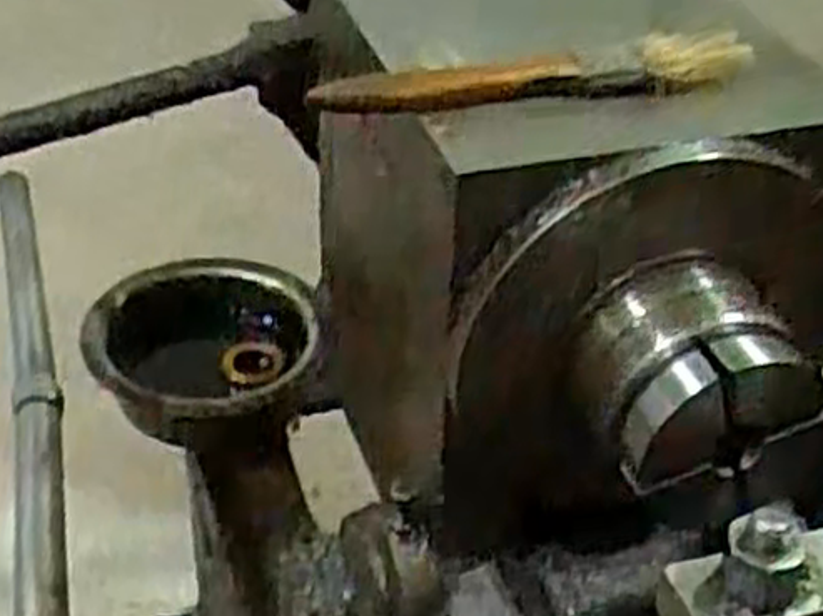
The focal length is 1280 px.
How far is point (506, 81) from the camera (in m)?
0.417
